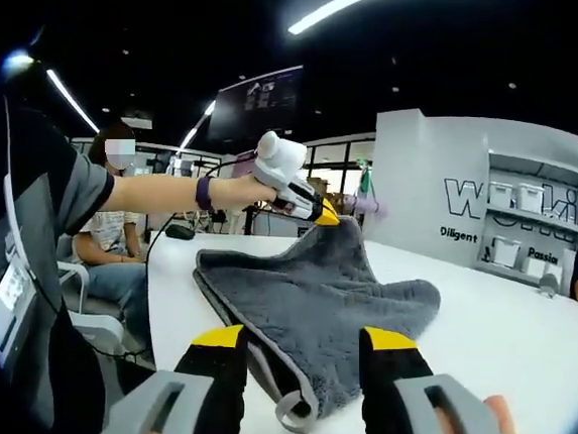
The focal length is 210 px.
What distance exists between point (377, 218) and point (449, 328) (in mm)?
2938

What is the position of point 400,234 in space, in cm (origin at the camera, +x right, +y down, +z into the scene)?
(158.7, 24.0, 272.2)

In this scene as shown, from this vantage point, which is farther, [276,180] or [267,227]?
[267,227]

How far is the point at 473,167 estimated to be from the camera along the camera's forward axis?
205.3 centimetres

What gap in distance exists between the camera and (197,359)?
65 mm

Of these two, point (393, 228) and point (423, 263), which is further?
point (393, 228)

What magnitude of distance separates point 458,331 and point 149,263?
0.552 metres

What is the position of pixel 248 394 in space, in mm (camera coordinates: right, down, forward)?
(-34, 135, 119)

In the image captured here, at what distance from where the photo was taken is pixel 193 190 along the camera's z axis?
13.20 inches

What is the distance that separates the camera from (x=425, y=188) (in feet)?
8.257

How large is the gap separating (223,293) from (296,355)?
15.8 cm

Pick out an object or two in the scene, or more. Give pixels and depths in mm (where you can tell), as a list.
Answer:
- towel [303,302]: 266 mm
- table [504,351]
- laptop [272,214]

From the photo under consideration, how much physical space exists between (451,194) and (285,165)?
2.982 metres

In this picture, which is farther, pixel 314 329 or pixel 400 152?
pixel 400 152

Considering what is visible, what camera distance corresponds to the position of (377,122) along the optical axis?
9.945ft

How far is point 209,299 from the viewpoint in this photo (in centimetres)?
26.7

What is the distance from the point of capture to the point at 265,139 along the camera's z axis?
11.75 inches

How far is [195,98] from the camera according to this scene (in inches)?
133.08
